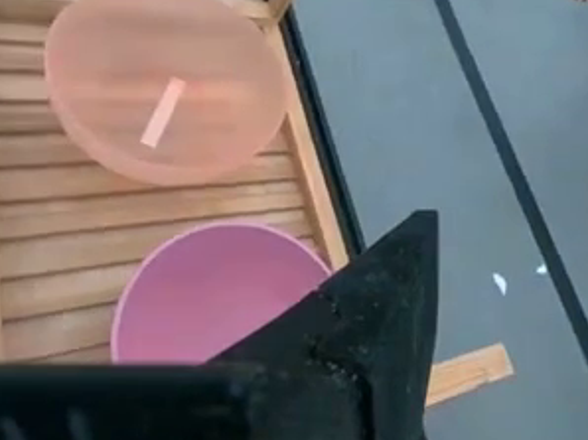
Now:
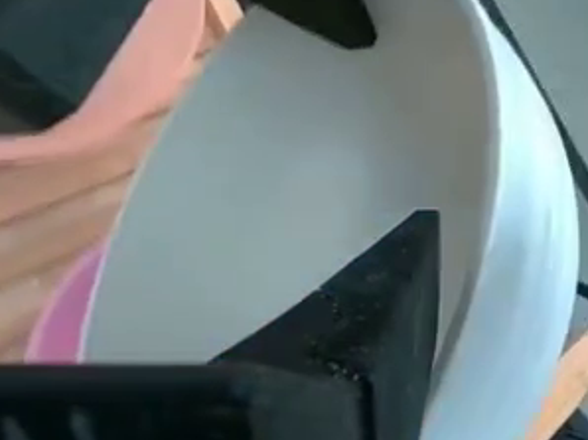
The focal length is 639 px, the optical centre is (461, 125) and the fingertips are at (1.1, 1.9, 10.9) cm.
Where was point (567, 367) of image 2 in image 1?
[468, 362]
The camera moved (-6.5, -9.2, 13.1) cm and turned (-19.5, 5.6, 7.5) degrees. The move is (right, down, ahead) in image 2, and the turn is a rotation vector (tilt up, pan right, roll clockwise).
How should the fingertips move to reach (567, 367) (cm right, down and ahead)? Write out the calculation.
In image 1: (468, 362)
Lens distortion: small
With the camera's turn undone = (468, 362) rotated by (19.5, -5.6, -7.5) degrees = (422, 136)
Parallax in y = 136 − 367 = -231 px
Pixels from centre = 136 − 125 = 11 px
Depth = (focal length × move down − pixels from centre × move ahead) / parallax = (639 × (-9.2) − 11 × 13.1) / (-231) = (-5878.8 − 144.1) / (-231) = -6022.9 / (-231) = 26.1 cm
Right of the camera = (x − centre x) × depth / focal length = (567 − 461) × 26.1 / 639 = 4.3 cm
Down from the camera = (y − centre y) × depth / focal length = (367 − 125) × 26.1 / 639 = 9.9 cm
From the fingertips = (right, down, depth) − fingertips = (4.3, 9.9, 26.1) − (1.1, 1.9, 10.9) = (3.2, 8.0, 15.2) cm
Would the fingertips close on that exact spot? no
